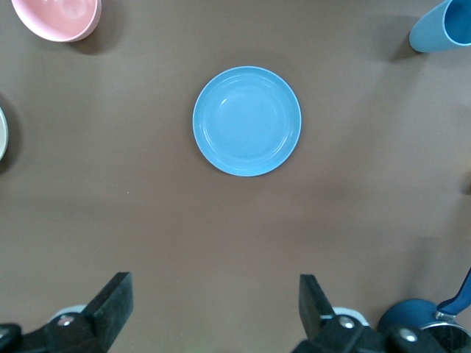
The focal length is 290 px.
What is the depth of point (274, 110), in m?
0.535
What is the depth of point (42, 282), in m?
0.618
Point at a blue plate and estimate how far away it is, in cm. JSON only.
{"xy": [247, 110], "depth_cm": 53.6}
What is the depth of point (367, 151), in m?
0.555
